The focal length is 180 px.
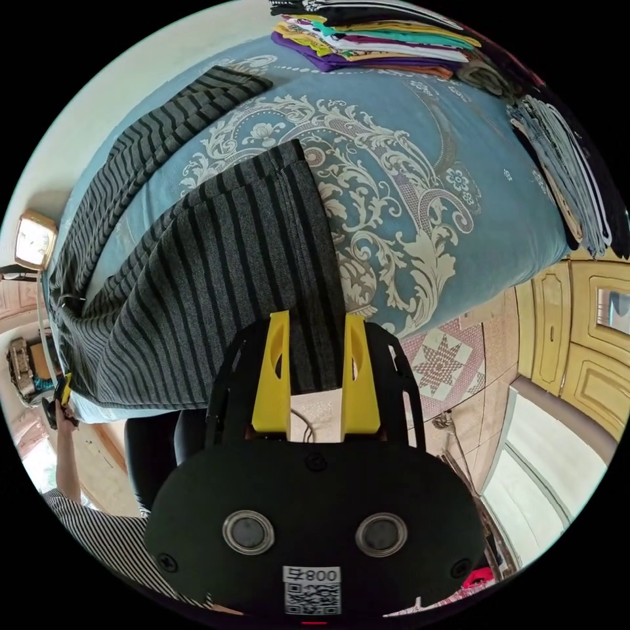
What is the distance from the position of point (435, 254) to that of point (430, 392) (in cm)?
94.5

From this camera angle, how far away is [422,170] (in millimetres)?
180

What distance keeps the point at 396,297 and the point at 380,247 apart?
0.062 meters

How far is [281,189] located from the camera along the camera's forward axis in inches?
6.60

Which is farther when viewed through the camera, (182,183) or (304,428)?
(304,428)

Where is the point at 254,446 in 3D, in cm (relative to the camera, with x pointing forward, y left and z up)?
(4.8, 2.0, -3.9)

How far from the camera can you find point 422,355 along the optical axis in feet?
2.733

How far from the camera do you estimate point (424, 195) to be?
0.186 meters

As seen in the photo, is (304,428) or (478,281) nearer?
(478,281)

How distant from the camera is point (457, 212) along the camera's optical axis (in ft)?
0.602

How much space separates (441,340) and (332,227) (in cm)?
88.9

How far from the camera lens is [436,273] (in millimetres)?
198

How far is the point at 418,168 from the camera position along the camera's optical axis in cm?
18.0

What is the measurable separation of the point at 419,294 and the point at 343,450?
207mm

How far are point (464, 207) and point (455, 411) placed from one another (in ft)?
3.887

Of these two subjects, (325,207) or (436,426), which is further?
(436,426)

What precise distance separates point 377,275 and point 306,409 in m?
0.883

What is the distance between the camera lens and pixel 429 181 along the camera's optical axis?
0.182 m

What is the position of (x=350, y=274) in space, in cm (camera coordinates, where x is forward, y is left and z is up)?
(20.4, -3.6, 5.3)

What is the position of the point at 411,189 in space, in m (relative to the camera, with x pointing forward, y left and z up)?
(0.186, -0.121, 0.172)

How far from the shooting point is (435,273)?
0.198 metres
